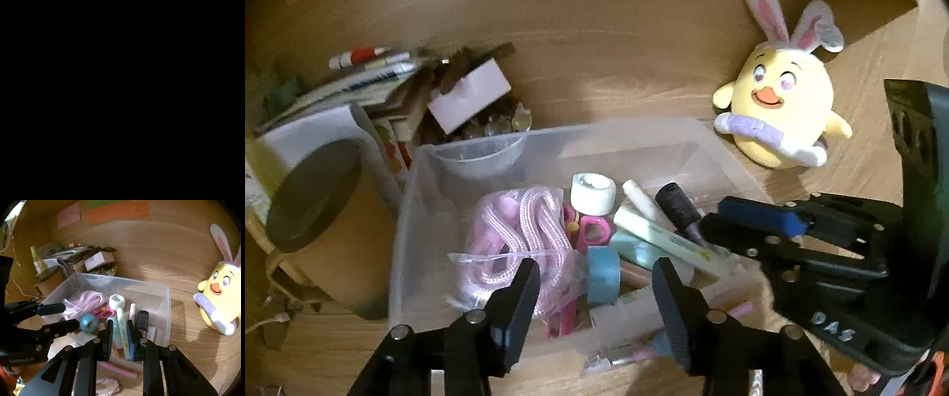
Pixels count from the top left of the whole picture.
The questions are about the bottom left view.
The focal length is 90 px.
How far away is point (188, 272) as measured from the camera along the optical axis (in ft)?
0.726

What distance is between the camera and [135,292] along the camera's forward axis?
0.217 meters

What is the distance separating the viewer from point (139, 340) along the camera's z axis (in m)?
0.081

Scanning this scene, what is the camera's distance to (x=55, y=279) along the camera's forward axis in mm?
211

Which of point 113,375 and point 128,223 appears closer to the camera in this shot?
point 113,375

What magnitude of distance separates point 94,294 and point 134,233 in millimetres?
211

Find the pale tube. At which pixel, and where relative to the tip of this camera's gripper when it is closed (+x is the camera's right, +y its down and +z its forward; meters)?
(123, 328), offset (0.007, 0.017, 0.042)

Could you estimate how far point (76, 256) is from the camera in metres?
0.237

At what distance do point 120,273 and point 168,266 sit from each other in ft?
0.555

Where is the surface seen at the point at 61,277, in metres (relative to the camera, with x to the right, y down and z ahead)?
(-0.171, -0.067, 0.237)

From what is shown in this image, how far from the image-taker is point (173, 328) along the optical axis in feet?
0.604

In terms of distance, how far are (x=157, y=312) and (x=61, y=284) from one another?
26.0 centimetres

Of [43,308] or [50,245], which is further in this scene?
[50,245]

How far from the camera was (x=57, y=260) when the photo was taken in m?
0.203

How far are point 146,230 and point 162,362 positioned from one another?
286mm

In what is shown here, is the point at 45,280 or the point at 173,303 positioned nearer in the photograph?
the point at 45,280

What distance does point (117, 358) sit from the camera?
5.96 inches

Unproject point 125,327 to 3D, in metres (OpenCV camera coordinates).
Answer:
(0.013, 0.052, 0.173)
